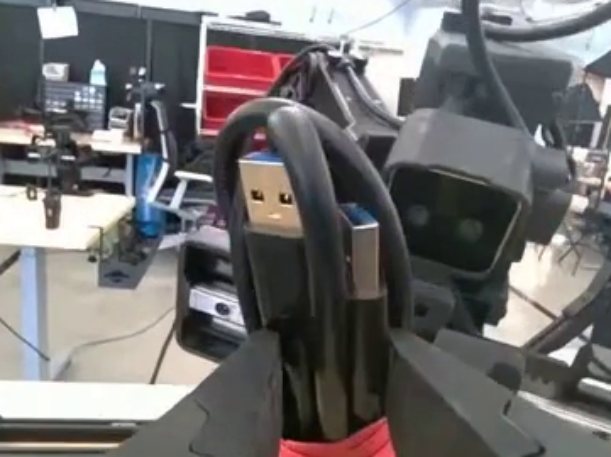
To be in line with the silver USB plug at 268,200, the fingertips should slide 0.5 inches left.
